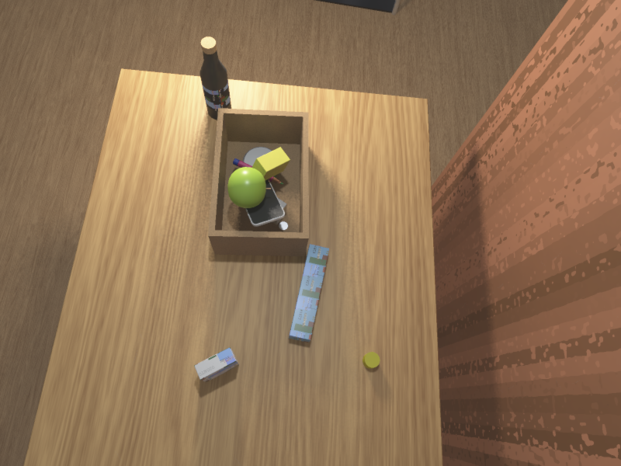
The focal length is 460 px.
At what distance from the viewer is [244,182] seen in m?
0.916

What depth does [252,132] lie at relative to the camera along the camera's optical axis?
3.590 feet

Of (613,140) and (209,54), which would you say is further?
(209,54)

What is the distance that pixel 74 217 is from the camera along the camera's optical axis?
1696mm

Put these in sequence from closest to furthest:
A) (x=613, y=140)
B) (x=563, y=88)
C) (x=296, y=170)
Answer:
(x=613, y=140)
(x=563, y=88)
(x=296, y=170)

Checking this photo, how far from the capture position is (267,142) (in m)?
1.136

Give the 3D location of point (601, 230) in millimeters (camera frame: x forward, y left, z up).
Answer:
(781, -488, 5)

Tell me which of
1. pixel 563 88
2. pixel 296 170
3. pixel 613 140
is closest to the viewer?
pixel 613 140

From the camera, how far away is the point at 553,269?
0.910 metres

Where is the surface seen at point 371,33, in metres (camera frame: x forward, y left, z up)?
(2.112, -0.277, 0.904)

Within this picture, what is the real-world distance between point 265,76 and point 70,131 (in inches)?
31.99

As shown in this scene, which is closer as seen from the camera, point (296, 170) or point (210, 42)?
point (210, 42)

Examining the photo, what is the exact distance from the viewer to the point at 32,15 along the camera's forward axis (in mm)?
1994

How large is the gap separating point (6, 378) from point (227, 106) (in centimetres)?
115.3

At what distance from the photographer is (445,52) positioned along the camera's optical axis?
210.9 cm

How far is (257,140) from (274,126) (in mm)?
76

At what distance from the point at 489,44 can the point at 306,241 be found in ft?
5.590

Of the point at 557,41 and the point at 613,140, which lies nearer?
the point at 613,140

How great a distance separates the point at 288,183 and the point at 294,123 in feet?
0.465

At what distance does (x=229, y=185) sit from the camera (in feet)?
3.061

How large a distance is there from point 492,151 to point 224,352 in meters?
0.852

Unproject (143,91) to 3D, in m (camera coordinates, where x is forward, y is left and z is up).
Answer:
(1.165, 0.417, 0.355)

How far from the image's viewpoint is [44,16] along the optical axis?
1.996 m
